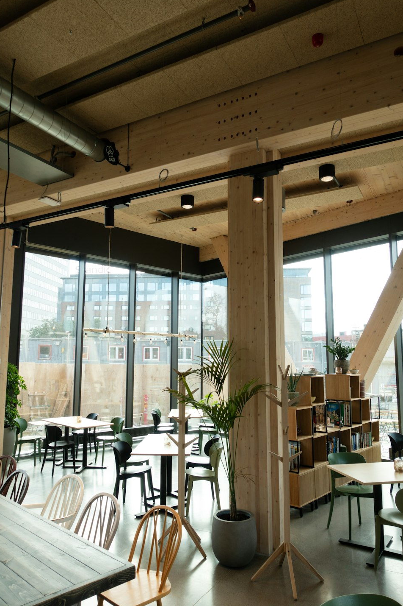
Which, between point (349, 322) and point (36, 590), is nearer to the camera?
point (36, 590)

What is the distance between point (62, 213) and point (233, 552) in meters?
3.70

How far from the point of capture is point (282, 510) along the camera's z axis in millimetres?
4332

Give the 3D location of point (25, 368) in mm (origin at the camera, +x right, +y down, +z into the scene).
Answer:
(-3499, 1294, 8528)

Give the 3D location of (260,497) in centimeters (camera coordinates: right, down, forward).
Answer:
(58, 193, 426)

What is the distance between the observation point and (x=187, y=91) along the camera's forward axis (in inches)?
184

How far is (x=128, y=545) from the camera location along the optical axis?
14.3 ft

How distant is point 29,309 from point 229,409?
596cm

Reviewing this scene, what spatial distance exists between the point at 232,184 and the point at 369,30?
1886mm

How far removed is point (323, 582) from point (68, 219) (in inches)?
304

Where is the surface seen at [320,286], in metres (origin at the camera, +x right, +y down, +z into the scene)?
(2.45, -0.35, 8.86)

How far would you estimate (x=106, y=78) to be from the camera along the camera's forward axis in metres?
4.60

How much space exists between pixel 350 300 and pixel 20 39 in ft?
22.6

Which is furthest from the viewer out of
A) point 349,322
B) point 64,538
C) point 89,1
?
point 349,322

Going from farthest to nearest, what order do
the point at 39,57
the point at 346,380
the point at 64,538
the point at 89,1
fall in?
the point at 346,380
the point at 39,57
the point at 89,1
the point at 64,538

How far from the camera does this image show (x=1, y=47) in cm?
388

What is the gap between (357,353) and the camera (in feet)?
24.1

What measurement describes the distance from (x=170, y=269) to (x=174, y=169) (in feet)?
18.2

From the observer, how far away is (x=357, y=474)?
4155 millimetres

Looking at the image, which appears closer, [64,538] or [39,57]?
[64,538]

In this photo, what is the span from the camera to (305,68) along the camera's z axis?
4.29 meters

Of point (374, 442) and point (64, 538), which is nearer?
point (64, 538)

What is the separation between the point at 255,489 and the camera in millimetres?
4292
